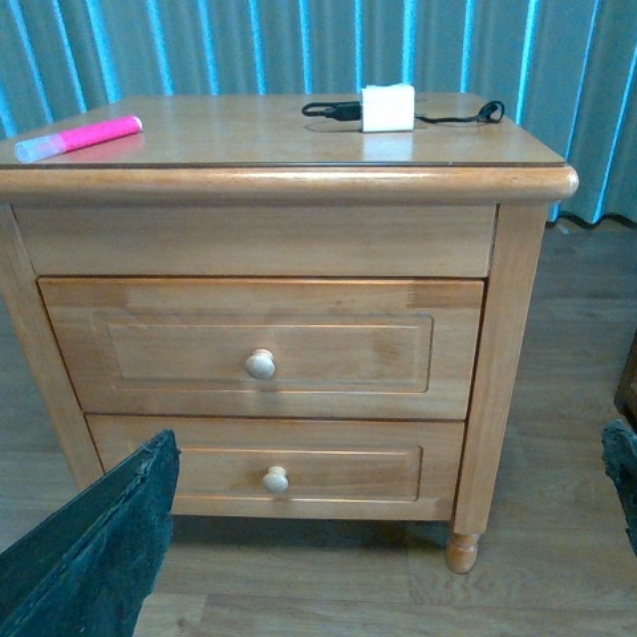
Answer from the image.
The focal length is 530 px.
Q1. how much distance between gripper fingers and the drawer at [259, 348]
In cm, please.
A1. 37.5

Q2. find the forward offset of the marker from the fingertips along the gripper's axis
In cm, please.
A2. 37.3

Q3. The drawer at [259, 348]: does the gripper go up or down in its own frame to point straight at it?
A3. down

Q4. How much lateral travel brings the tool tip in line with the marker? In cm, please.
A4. 22.4 left

